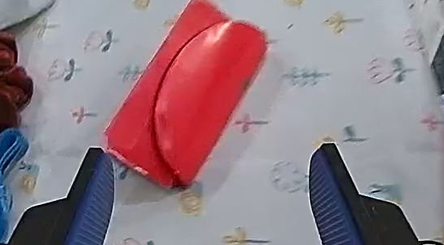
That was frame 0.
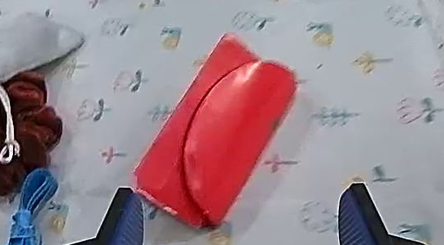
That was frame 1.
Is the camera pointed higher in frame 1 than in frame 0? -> yes
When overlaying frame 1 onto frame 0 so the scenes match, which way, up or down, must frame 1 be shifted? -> up
